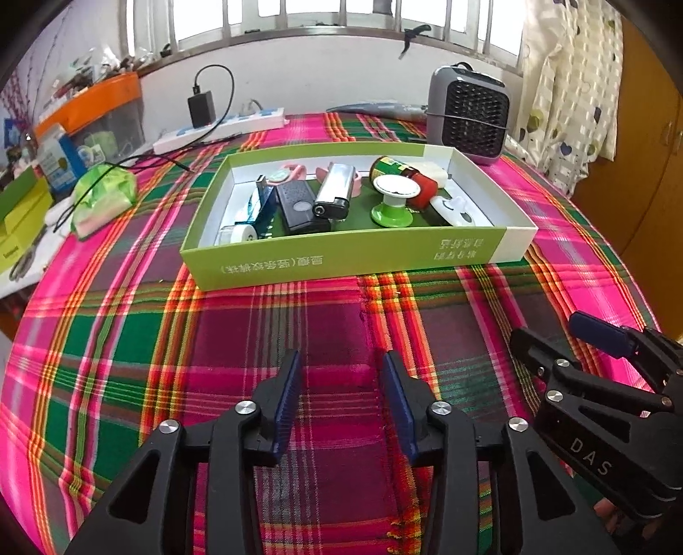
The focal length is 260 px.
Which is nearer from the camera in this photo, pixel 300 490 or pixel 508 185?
pixel 300 490

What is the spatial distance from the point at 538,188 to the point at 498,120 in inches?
4.67

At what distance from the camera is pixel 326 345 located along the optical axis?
13.3 centimetres

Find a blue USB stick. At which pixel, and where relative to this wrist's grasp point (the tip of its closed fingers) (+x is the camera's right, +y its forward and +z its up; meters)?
(256, 205), offset (-0.060, 0.043, 0.095)

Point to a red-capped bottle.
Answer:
(411,173)

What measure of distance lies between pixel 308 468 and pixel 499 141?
15.42 inches

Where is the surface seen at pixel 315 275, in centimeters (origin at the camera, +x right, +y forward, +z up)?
(-1.5, 15.5, 0.9)

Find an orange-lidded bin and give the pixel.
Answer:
[98, 111]

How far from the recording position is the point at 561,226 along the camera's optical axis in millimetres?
219

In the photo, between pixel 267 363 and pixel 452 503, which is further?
pixel 267 363

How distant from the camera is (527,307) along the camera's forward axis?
14.8 cm

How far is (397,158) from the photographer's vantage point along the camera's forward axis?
0.243m

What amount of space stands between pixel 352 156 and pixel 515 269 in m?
0.182

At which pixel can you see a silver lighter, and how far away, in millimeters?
[335,192], 166 millimeters

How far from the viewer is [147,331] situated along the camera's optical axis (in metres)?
0.133

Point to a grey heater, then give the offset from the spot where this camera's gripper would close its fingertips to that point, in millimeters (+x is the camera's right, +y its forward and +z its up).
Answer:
(467, 115), offset (156, 113, 249)

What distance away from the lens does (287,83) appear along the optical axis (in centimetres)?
47.6

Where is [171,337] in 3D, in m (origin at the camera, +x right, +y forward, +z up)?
(-0.100, 0.131, -0.028)

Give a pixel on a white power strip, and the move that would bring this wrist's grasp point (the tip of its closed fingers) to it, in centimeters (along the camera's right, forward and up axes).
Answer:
(222,128), offset (-20.2, 22.4, 31.0)

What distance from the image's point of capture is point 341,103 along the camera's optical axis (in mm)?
536

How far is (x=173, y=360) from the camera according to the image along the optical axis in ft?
0.402

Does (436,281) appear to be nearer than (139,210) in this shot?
Yes

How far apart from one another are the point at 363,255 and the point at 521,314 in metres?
0.112
